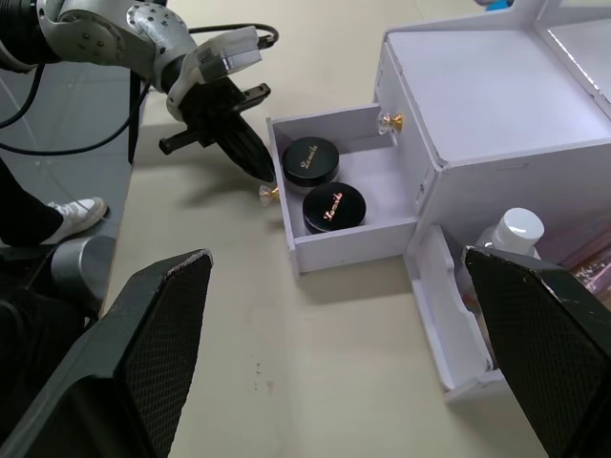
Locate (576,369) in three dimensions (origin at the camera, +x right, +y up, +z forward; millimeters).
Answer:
(45, -24, 63)

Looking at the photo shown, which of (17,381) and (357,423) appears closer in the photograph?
(357,423)

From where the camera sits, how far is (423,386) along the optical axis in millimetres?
267

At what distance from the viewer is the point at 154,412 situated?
0.065 m

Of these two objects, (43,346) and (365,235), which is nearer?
(365,235)

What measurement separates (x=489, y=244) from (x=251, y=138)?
0.217 meters

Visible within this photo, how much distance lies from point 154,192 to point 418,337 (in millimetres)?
276

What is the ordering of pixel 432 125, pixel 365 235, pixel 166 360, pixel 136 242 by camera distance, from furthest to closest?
pixel 136 242
pixel 365 235
pixel 432 125
pixel 166 360

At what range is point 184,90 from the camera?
31.4 centimetres

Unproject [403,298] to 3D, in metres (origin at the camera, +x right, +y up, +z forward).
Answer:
(0.078, -0.059, 0.306)

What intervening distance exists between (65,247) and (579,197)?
0.517m

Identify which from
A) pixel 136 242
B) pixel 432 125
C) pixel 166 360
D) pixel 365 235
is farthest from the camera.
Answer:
pixel 136 242

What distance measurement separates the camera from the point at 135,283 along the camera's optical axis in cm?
7.4

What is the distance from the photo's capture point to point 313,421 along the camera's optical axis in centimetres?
25.6

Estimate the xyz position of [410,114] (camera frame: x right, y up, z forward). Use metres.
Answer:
(0.074, 0.080, 0.268)

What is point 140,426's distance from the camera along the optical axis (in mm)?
61

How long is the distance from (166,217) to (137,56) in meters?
0.146

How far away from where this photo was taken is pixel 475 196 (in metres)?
0.247

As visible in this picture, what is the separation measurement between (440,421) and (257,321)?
0.487 feet

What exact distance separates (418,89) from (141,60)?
245 millimetres

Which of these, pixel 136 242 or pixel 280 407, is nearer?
pixel 280 407

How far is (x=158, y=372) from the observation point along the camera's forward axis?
67 mm

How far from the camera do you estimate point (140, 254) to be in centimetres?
33.1
